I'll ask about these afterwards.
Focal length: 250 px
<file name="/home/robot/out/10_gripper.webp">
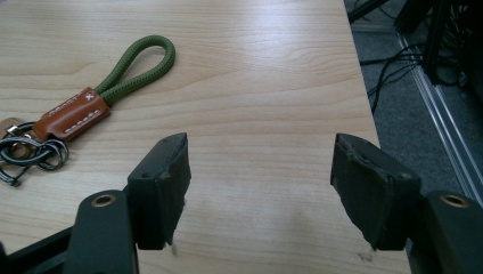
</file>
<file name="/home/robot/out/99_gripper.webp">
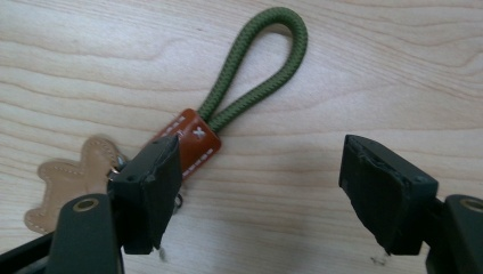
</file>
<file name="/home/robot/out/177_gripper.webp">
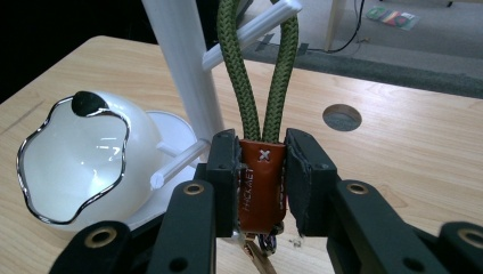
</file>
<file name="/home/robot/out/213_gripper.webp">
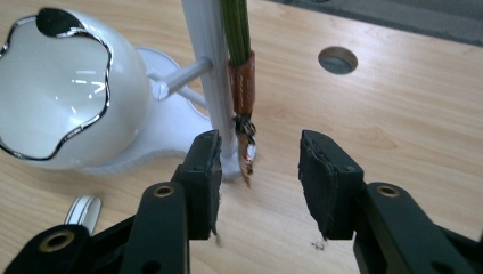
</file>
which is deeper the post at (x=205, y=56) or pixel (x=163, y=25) Pixel (x=163, y=25) is further away.
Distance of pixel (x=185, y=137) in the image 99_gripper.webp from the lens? I'd say 11.2 cm.
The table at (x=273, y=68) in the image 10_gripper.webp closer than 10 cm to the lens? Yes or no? No
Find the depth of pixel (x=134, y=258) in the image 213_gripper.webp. About 4.8 cm from the camera.
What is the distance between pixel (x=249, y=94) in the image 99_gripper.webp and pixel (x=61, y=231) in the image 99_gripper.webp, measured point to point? Straight line: 8.6 cm.
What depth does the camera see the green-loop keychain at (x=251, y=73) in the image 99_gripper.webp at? Looks like 12.2 cm.
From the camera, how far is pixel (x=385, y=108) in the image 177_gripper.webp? Estimated at 33.1 cm.
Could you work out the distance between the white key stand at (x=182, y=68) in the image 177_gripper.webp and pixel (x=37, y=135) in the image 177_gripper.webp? About 22.7 cm, straight-line.
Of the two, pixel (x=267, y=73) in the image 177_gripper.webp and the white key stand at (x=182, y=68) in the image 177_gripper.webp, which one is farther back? The farther one is pixel (x=267, y=73) in the image 177_gripper.webp.
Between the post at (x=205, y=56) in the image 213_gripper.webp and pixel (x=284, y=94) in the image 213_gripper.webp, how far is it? It comes to 17.8 cm.
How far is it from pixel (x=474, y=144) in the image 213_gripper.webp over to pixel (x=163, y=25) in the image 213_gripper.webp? roughly 40.5 cm
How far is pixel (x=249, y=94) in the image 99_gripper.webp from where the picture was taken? Approximately 11.6 cm.
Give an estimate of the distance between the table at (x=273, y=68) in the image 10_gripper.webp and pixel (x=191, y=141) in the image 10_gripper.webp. Straight line: 8.1 cm.
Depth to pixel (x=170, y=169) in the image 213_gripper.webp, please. It's 25.2 cm away.
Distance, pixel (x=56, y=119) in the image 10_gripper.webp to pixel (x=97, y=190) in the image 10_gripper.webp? About 4.9 cm apart.
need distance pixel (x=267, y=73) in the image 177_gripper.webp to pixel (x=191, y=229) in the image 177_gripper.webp roughly 37.1 cm
